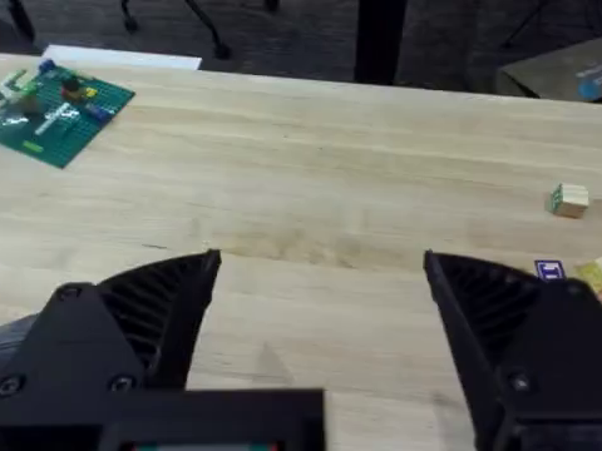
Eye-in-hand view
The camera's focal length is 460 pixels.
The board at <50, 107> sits 67.5 cm from the camera.
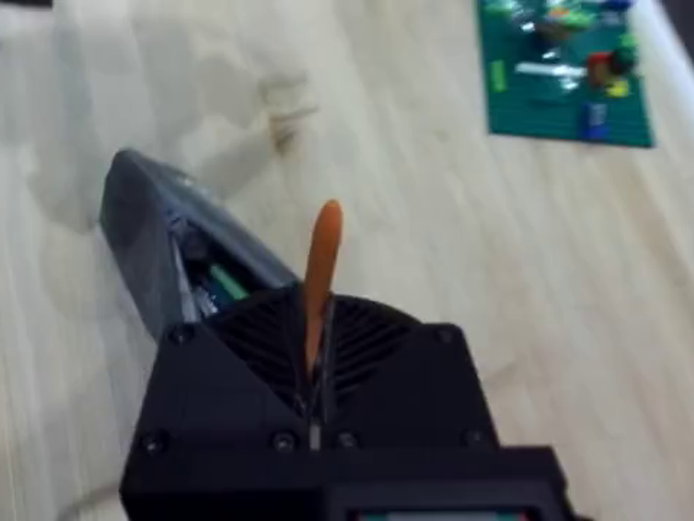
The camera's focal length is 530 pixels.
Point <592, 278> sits 46.0 cm from the camera.
